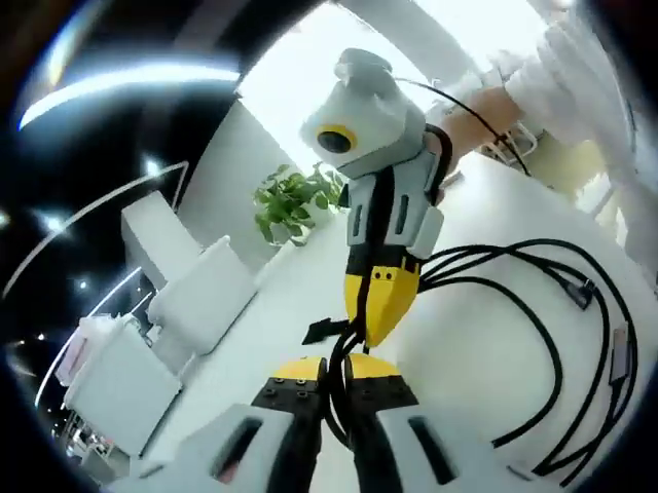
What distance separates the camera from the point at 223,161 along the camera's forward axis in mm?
2599

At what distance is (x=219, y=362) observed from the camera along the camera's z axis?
1.606 feet

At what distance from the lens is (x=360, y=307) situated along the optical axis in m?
0.144

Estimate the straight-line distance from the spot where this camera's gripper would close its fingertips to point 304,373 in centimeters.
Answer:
4.1

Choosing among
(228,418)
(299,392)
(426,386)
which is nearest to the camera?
(228,418)

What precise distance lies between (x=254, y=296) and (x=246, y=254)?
10.678 feet

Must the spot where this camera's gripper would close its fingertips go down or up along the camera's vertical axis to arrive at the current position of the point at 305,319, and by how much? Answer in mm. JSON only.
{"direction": "down", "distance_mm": 41}

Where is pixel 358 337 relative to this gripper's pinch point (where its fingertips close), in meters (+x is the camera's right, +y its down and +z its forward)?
(0.017, 0.008, 0.013)

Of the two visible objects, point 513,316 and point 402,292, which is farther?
point 402,292

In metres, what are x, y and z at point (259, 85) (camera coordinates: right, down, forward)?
(-0.909, -1.947, 1.897)

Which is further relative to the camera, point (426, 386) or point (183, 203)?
point (183, 203)

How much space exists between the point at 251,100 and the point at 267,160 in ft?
2.797

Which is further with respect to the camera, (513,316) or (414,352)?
(414,352)

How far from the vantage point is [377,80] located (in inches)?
3.68

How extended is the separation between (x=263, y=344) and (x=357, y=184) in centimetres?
30.2

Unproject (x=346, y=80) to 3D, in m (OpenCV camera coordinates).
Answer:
(0.006, -0.093, 0.092)

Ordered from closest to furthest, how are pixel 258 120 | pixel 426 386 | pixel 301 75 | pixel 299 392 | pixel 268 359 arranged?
pixel 299 392
pixel 426 386
pixel 268 359
pixel 301 75
pixel 258 120

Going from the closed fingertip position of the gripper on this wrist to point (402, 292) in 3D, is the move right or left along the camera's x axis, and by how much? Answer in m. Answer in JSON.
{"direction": "right", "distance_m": 0.042}

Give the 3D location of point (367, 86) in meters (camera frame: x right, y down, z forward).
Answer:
(0.017, -0.091, 0.095)

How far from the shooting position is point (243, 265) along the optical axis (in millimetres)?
764

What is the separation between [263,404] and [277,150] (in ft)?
8.999

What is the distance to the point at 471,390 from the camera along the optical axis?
0.075 m

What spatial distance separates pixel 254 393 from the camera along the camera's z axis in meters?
0.233

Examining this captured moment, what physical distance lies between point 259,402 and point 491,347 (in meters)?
0.110

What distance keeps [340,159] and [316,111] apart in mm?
42

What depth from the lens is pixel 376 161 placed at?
13.5 centimetres

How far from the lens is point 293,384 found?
0.248 feet
